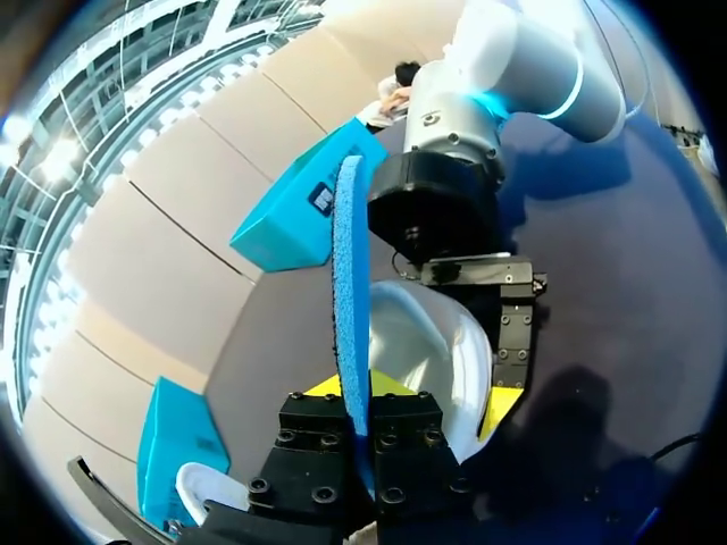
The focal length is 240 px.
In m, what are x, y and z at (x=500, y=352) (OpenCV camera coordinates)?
(0.079, 0.042, 0.116)

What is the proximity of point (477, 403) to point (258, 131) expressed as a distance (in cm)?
232.2

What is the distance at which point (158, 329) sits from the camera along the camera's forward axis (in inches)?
47.18

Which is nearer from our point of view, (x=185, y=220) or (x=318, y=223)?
(x=318, y=223)

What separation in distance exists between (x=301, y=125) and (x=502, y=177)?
2.384 metres

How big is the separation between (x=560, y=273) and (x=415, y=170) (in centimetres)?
16.1

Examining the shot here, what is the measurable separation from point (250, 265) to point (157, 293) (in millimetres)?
772

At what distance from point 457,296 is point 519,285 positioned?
0.046m

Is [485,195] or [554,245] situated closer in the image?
[485,195]

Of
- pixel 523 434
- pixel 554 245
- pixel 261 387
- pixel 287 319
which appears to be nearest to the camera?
pixel 523 434

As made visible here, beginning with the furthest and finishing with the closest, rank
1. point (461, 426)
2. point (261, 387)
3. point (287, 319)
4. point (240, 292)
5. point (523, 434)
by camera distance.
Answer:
point (240, 292), point (287, 319), point (261, 387), point (523, 434), point (461, 426)

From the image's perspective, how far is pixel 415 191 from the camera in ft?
0.341

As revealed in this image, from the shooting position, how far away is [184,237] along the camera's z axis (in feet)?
4.380

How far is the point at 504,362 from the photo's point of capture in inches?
4.45

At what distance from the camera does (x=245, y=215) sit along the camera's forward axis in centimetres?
169.7

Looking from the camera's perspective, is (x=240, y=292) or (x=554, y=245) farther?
(x=240, y=292)

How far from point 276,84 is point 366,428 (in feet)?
8.815

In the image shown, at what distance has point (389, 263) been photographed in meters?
0.318

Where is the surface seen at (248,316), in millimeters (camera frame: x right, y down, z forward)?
(-288, 96, 557)

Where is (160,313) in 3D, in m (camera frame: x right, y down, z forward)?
(-1.390, 0.247, 1.218)

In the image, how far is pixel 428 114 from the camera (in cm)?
16.9

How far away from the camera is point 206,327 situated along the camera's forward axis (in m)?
1.460

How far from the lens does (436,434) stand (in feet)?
0.217
